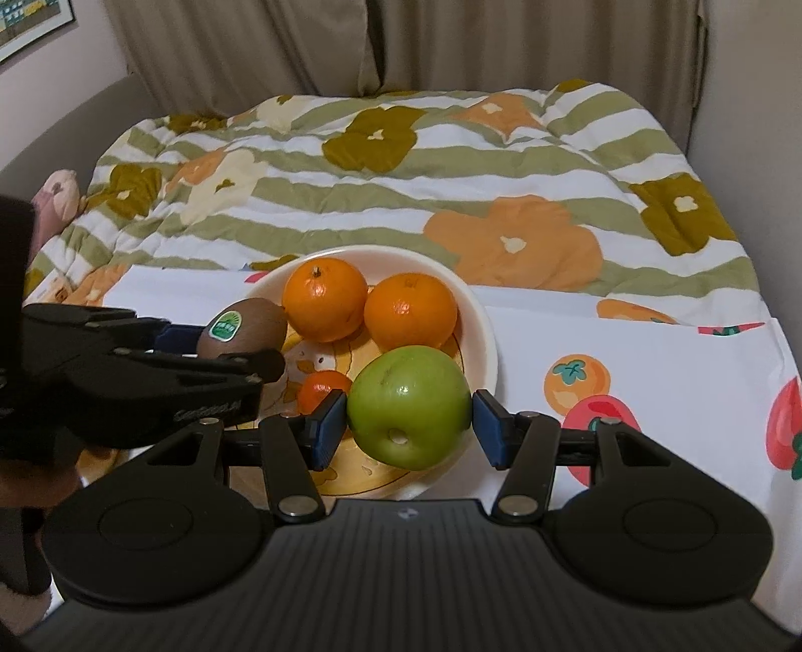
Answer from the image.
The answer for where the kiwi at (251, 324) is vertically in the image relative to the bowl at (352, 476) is up.
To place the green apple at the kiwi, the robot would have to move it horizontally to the left in the image.
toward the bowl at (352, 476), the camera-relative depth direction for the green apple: farther
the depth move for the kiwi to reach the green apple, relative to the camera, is closer
